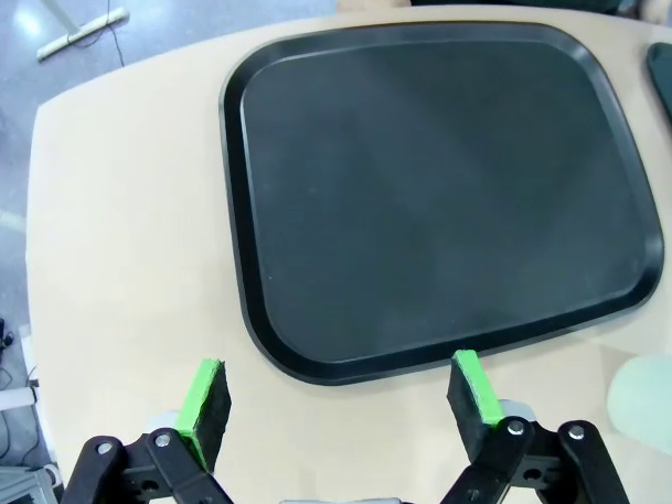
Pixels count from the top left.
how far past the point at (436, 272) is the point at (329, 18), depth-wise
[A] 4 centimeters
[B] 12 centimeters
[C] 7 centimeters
A

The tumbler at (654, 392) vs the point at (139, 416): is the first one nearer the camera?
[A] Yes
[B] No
A

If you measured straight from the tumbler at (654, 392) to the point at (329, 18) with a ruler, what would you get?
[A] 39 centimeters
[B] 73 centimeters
A

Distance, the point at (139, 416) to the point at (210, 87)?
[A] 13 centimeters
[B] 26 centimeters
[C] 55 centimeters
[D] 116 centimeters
B

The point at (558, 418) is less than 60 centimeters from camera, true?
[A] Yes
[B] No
A

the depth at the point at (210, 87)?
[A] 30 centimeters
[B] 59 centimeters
A

